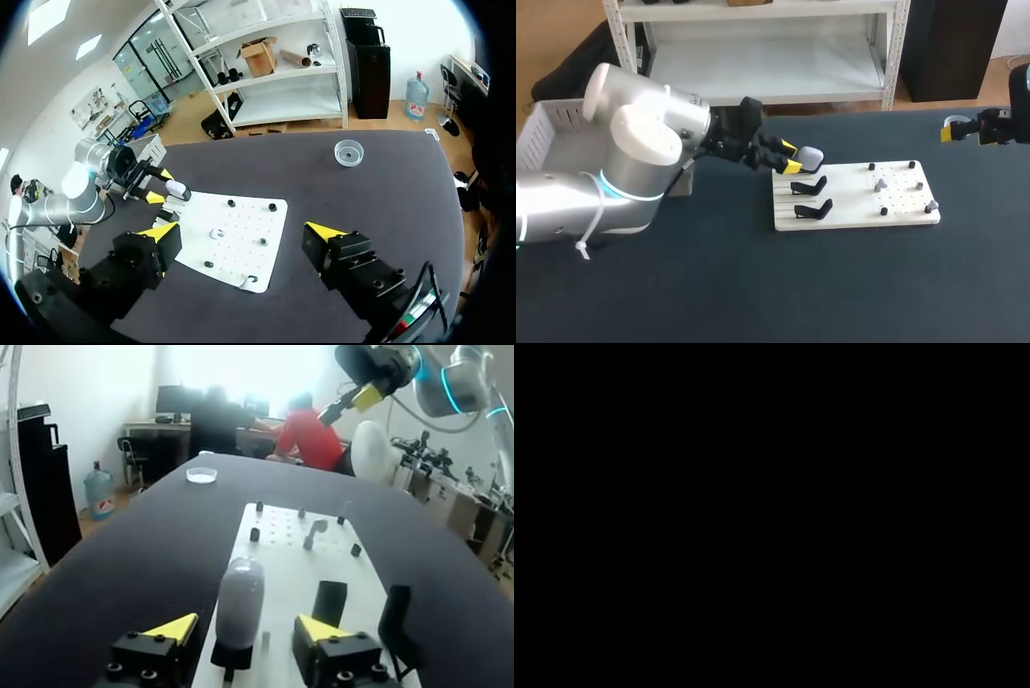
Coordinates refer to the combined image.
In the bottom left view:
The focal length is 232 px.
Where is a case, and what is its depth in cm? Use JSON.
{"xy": [238, 603], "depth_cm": 10.8}
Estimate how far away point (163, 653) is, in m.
0.065
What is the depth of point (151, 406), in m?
2.445
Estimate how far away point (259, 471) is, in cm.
54.5
